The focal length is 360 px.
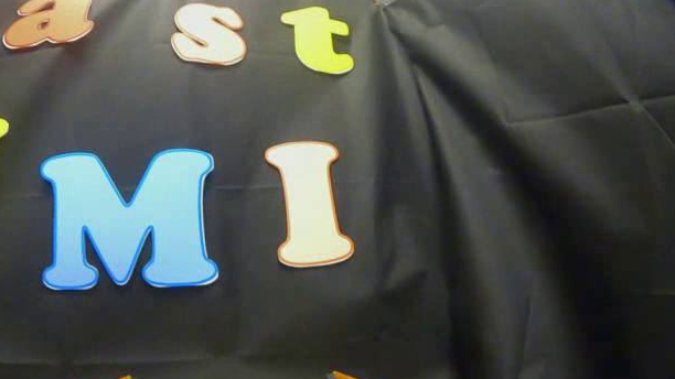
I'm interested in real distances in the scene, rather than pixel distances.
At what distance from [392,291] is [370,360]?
0.178m

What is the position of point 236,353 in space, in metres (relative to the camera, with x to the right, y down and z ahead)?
(-0.169, 0.337, 0.561)

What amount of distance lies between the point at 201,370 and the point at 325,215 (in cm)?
41.6

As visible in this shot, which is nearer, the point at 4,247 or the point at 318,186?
the point at 4,247

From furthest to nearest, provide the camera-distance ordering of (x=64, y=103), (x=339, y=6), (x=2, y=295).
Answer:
(x=339, y=6) → (x=64, y=103) → (x=2, y=295)

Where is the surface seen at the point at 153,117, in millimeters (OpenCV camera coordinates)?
(-334, -166, 594)

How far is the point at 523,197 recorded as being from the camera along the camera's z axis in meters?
0.709

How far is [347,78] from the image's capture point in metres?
0.856

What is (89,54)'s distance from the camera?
0.555m

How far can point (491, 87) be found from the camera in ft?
2.472

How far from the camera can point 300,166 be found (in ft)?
2.330

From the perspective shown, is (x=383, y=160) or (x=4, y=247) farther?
(x=383, y=160)

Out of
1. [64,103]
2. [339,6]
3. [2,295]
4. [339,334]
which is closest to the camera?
[2,295]

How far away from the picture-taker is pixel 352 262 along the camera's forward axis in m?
0.718

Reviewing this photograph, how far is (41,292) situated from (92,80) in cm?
47.8

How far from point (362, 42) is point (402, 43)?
12.4cm

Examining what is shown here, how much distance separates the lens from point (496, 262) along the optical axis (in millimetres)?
720

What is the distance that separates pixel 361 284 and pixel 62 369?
61.7 cm

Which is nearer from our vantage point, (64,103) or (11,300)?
(11,300)

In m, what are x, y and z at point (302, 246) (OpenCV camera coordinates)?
(-0.065, 0.123, 0.669)

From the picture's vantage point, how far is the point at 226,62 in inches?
27.55

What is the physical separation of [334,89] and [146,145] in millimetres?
459

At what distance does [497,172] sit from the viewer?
76.2cm
